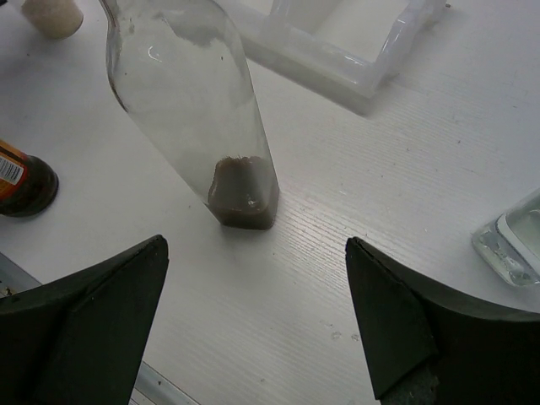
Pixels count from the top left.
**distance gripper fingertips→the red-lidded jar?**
roughly 284 mm

